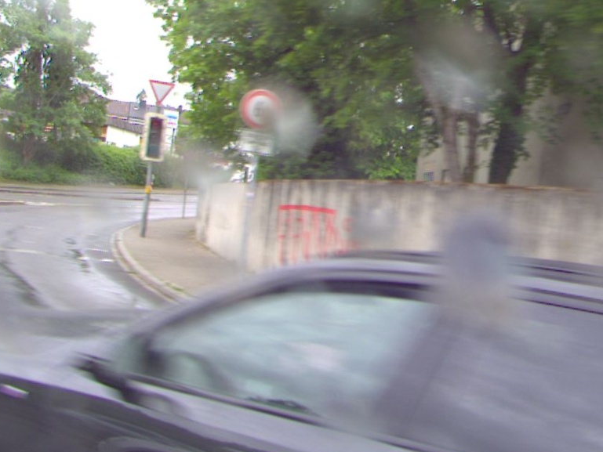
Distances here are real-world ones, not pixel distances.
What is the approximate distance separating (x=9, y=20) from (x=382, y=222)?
177ft

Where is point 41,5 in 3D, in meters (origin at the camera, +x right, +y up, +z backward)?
(-18.19, 15.08, -58.34)

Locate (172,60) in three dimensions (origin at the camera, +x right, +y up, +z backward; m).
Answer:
(-4.20, 5.32, -26.78)

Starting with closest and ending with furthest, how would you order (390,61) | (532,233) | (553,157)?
(532,233), (390,61), (553,157)

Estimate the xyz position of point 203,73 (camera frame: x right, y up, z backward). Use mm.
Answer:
(-2998, 4611, -25016)

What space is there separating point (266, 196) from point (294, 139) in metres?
4.85

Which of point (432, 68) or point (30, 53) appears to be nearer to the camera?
point (432, 68)

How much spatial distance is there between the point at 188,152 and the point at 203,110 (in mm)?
3118

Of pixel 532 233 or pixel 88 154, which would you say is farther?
pixel 88 154

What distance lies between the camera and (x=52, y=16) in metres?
60.8

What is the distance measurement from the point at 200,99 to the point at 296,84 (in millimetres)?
8310

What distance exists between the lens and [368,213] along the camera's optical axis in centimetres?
1169

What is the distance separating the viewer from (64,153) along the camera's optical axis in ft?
208

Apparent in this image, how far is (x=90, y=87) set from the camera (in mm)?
61866

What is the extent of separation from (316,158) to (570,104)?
7.09 metres

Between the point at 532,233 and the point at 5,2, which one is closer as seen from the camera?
the point at 532,233

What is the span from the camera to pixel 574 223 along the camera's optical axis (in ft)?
28.5

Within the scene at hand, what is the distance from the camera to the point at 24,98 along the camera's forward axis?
2457 inches

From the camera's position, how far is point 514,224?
9353 mm

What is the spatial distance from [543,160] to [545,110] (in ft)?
4.71

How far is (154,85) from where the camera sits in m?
23.7

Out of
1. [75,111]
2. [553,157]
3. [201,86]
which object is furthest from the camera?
[75,111]

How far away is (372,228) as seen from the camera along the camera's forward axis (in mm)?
11638
